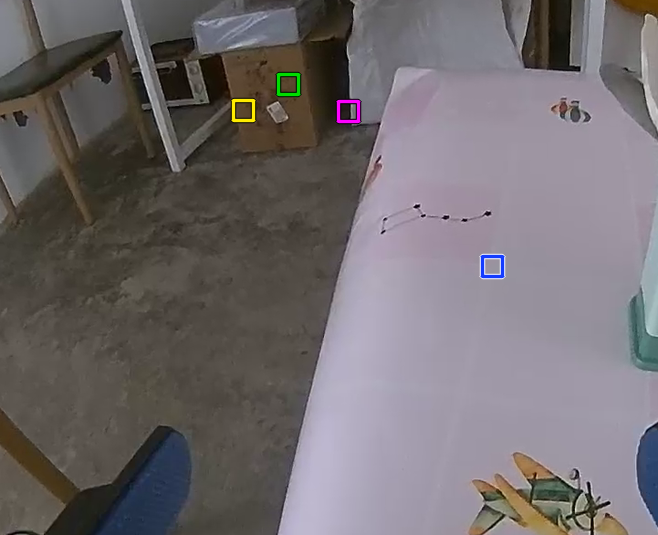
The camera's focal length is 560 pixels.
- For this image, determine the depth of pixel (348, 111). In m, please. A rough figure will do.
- About 1.6 metres
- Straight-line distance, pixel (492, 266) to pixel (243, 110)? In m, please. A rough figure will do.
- About 1.3 metres
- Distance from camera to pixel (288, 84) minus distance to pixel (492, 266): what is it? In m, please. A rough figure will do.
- About 1.1 metres
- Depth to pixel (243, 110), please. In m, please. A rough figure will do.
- About 1.5 metres
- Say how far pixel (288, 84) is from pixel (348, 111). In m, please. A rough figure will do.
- About 0.3 metres
